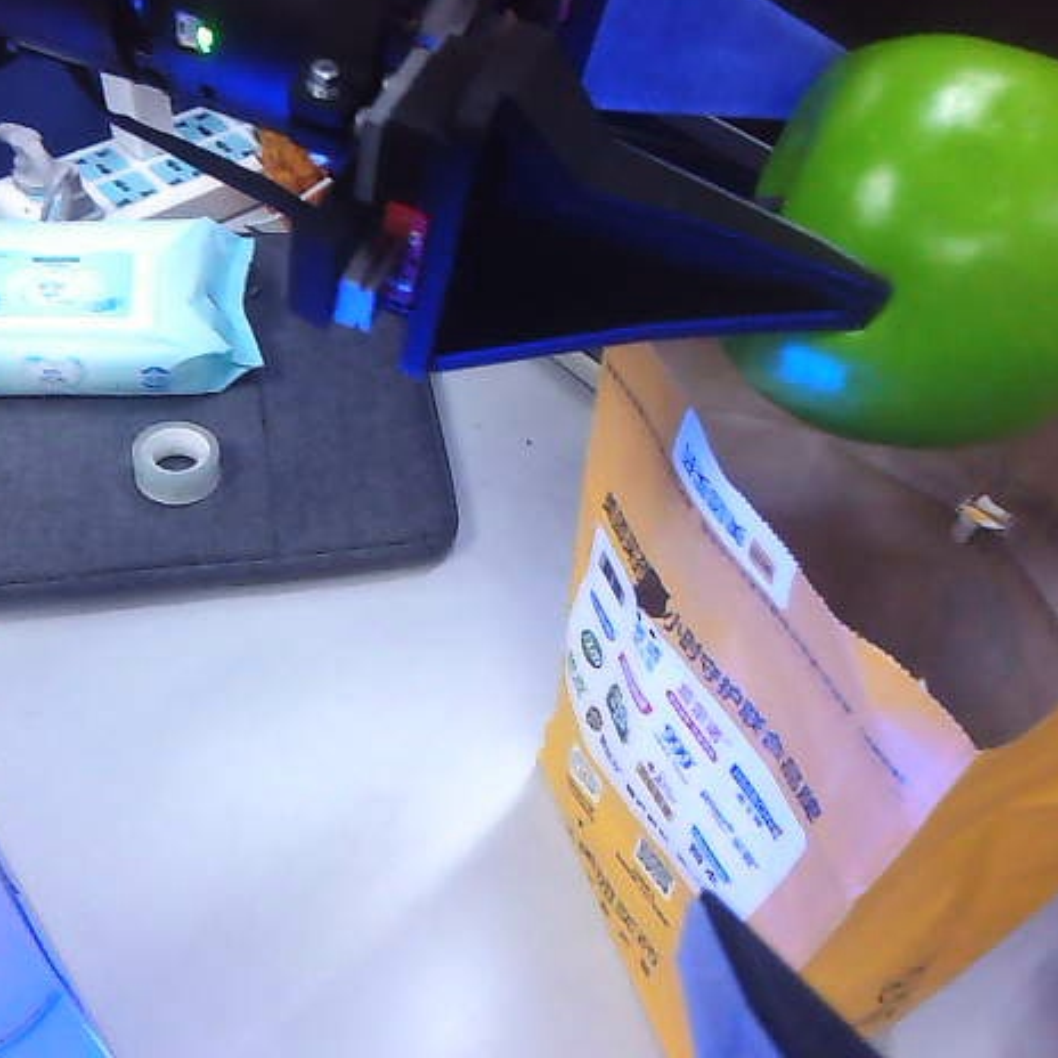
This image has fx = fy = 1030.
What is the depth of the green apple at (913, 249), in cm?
19.8
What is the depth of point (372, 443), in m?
0.590
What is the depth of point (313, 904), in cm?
44.9
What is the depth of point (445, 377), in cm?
66.0
